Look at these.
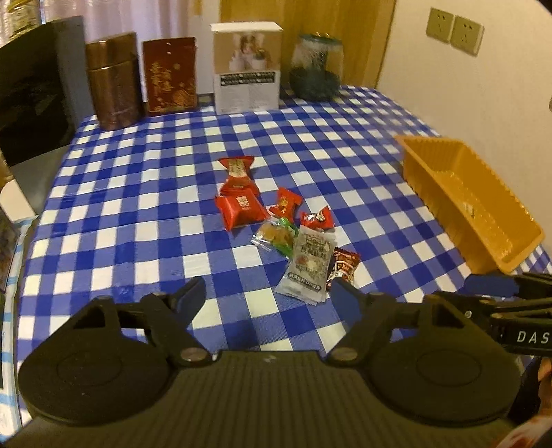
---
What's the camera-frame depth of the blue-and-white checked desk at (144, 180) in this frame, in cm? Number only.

34.4

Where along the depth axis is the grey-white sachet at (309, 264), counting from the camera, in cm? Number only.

25.0

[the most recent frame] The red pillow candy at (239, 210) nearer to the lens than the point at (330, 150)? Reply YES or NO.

YES.

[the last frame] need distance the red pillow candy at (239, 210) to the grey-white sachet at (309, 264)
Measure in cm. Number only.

9.6

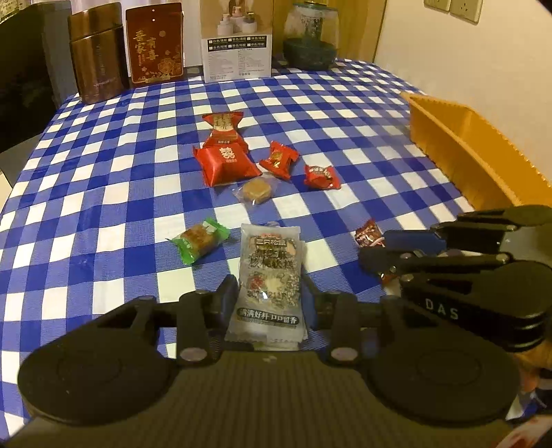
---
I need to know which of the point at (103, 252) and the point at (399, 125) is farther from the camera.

point at (399, 125)

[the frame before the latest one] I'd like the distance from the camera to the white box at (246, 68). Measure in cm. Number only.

43.4

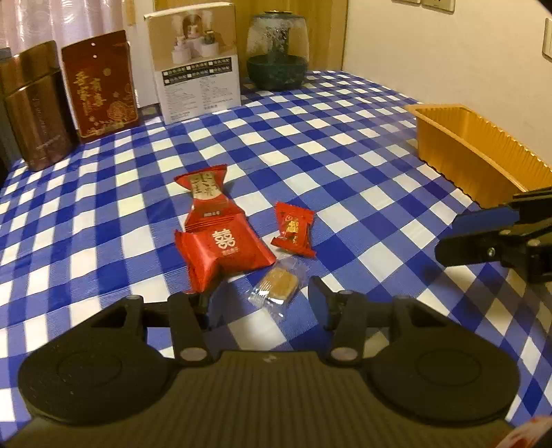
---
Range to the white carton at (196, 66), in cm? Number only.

32.8

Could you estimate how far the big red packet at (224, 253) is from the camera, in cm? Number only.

16.1

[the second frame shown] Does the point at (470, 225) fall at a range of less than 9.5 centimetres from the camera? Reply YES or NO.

NO.

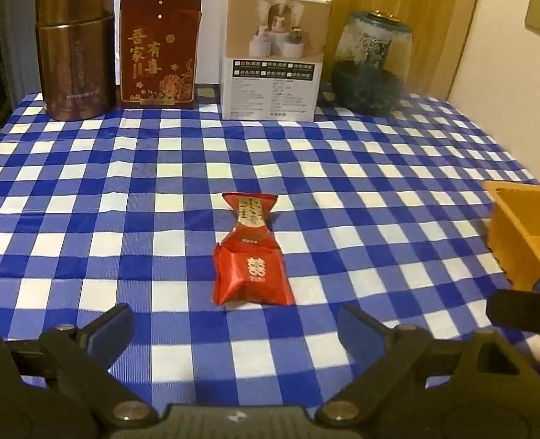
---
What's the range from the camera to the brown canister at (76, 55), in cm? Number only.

37.5

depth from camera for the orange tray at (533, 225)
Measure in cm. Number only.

37.5

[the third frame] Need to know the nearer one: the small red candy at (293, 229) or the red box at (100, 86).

small red candy

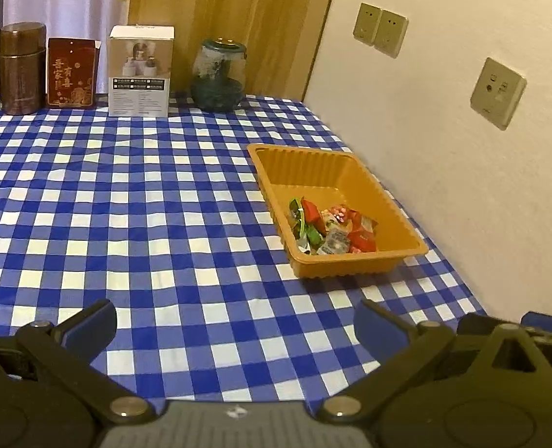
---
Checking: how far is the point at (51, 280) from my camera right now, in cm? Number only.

36.6

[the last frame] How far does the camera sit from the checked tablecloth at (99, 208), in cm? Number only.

48.4

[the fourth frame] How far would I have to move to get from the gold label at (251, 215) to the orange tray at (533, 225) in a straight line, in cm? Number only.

37.1

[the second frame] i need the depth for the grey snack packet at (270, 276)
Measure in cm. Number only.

14.9

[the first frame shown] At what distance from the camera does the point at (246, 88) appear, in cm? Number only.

46.7

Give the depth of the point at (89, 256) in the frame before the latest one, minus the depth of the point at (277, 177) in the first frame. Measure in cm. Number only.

-10.1

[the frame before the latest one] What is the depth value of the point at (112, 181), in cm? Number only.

34.3

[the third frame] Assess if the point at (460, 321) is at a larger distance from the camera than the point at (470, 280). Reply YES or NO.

NO.

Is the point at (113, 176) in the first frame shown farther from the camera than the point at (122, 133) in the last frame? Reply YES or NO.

NO.

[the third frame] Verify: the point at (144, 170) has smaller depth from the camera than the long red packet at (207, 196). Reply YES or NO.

NO.

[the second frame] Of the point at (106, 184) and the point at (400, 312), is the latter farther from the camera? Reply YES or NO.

NO.

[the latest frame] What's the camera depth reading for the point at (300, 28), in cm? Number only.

86.1

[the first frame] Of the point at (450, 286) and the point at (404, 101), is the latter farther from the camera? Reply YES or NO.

YES.

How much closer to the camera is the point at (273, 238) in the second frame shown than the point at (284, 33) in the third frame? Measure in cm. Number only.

21.8

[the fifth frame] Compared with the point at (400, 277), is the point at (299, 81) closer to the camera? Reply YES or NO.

NO.

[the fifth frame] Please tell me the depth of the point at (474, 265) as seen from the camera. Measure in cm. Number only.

54.0

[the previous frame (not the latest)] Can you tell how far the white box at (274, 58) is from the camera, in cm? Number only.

43.2

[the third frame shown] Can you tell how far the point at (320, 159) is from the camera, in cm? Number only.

28.8

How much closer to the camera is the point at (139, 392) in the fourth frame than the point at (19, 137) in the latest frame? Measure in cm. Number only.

36.4

